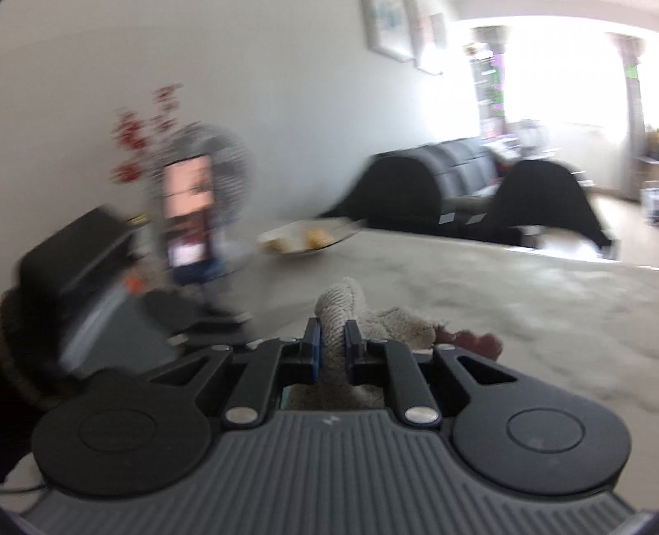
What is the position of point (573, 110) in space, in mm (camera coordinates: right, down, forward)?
(3251, -1942, 2787)

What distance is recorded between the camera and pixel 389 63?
141.2 centimetres

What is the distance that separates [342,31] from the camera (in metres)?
1.089

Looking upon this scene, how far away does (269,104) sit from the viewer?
898 millimetres

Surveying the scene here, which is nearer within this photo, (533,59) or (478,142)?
(478,142)

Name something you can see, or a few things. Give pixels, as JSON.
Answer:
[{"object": "beige cloth", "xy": [341, 304]}]

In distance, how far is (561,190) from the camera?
800 mm

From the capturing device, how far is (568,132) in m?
2.966

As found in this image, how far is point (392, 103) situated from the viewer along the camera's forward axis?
58.90 inches

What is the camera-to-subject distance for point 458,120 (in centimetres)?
238.3

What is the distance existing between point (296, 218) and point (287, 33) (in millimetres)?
697

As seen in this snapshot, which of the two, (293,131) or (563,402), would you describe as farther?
(293,131)

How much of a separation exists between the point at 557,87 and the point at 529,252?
4253 millimetres

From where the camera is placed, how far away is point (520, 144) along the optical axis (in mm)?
3116

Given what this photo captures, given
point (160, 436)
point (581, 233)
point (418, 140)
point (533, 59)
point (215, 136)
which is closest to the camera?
point (160, 436)

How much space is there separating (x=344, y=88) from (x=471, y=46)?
2.839m

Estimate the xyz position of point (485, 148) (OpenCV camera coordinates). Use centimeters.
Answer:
(142.5, -98.9, 245.3)

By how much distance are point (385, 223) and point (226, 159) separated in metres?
0.813
